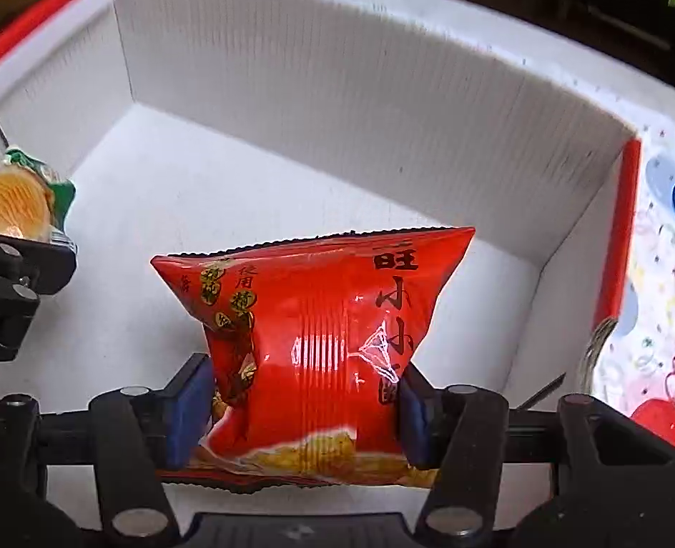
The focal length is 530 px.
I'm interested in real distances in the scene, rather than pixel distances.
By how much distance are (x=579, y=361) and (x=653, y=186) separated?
24.2 centimetres

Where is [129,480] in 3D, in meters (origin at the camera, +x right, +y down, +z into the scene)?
(-0.028, 0.029, 0.065)

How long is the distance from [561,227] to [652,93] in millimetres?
241

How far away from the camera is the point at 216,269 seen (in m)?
0.138

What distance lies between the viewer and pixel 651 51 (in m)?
1.606

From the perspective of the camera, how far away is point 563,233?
25.8cm

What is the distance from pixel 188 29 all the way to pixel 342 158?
111mm

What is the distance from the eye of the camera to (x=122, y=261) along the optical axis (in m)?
0.267

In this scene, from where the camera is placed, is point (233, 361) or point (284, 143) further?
point (284, 143)

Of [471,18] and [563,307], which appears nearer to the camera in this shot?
[563,307]

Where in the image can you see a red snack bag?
[317,346]

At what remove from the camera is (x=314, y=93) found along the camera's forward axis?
26.1cm

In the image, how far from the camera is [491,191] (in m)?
0.260

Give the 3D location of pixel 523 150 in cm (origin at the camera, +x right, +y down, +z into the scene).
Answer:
(8.6, -5.6, 23.3)

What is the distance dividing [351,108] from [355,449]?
18.5cm

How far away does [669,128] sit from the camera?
0.364m

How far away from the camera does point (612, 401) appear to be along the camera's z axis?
253 mm

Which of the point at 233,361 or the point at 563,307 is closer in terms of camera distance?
the point at 233,361
